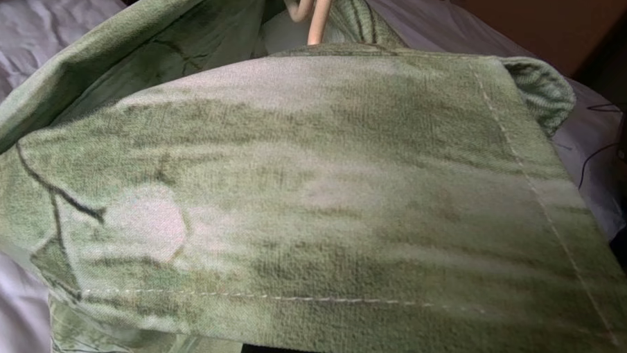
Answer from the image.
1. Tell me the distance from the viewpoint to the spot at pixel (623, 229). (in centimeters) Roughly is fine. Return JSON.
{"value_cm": 112}
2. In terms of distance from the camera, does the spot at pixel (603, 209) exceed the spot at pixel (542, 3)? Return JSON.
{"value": false}
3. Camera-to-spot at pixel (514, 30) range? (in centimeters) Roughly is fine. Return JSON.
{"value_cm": 229}
